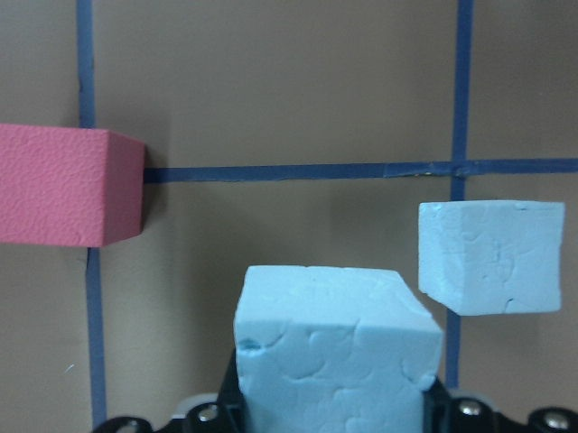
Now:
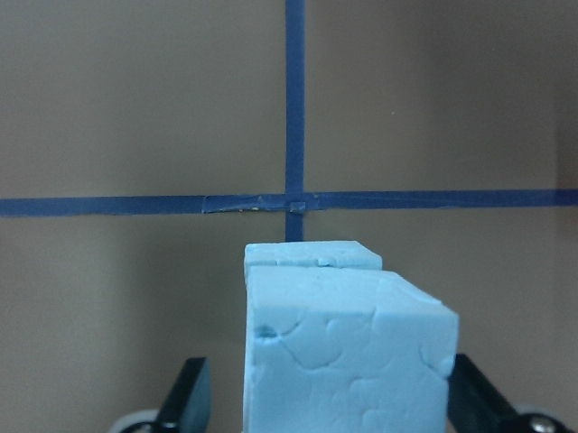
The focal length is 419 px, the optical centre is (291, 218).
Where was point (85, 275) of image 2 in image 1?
[289, 228]
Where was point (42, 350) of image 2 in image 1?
hidden
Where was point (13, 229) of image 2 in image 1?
[233, 190]
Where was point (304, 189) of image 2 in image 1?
[467, 157]
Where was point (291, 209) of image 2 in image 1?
[457, 174]
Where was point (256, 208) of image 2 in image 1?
[428, 173]
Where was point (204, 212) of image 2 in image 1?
[385, 176]
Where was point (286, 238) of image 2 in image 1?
[451, 198]
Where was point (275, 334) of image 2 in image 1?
moved
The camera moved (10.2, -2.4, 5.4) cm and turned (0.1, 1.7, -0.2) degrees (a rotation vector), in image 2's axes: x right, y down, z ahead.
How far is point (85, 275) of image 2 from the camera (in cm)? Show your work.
In image 1: (289, 228)
Lens distortion: small
With the camera's turn undone = (289, 228) rotated by (-0.1, -1.7, 0.2) degrees = (277, 229)
Shift in x = 277 - 85 = 192 px
Pixels from centre = 277 - 291 = -14 px
Depth = (focal length * move right - pixels from centre * move ahead) / shift = (419 * 10.2 - (-14) * 5.4) / 192 = (4273.8 - (-75.6)) / 192 = 4349.4 / 192 = 22.7 cm
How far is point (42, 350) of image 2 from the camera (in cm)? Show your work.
In image 1: hidden, so can't triangulate
Depth: about 22.7 cm
